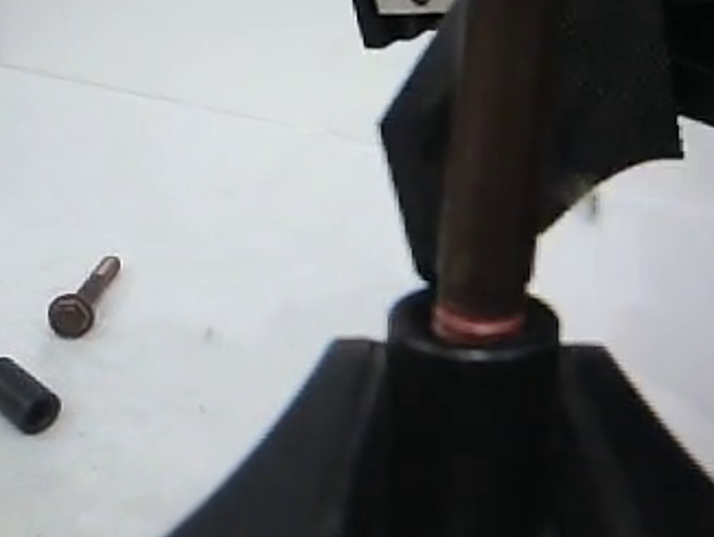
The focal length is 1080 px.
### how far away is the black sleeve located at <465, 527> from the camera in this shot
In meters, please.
approximately 0.107m

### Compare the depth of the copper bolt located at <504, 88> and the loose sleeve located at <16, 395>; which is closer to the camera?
the copper bolt

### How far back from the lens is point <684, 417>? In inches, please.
approximately 19.2in

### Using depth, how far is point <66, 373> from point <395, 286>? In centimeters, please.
approximately 17.5cm

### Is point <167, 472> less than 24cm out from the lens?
nope

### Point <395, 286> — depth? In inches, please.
approximately 22.8in

